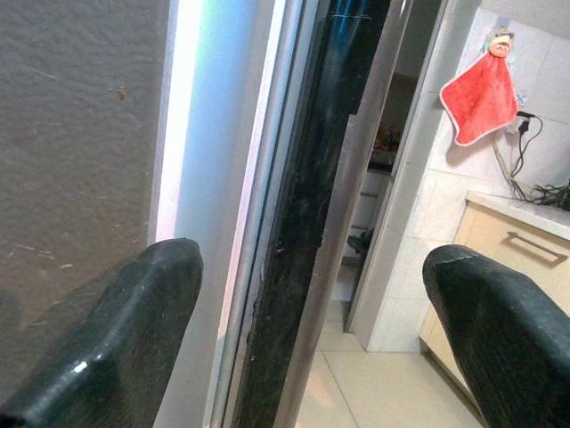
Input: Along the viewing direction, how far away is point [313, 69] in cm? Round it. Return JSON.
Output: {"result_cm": 10}
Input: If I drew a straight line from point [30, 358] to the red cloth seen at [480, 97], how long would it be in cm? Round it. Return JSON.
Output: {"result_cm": 126}
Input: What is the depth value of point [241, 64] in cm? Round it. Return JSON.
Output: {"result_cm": 10}
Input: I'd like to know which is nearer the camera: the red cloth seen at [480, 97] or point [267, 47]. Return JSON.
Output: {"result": "point [267, 47]"}
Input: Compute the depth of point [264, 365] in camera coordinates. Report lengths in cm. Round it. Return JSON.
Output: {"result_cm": 13}
